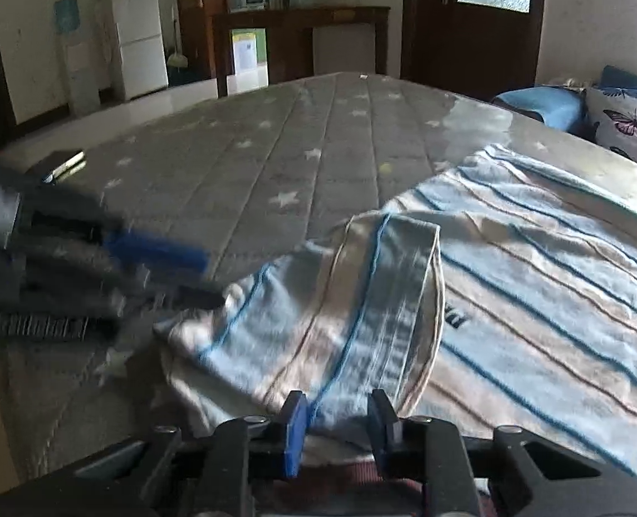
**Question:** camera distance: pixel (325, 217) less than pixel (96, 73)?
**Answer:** Yep.

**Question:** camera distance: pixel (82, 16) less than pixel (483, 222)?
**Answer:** Nope.

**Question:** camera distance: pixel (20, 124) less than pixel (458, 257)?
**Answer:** Nope.

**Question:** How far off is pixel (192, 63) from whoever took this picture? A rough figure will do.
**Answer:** 4.3 m.

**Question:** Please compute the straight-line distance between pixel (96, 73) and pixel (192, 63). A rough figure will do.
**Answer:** 1.1 m.

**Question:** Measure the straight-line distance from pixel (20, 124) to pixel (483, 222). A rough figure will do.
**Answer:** 4.8 m.

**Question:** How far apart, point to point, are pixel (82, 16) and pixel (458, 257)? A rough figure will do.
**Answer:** 4.8 m.

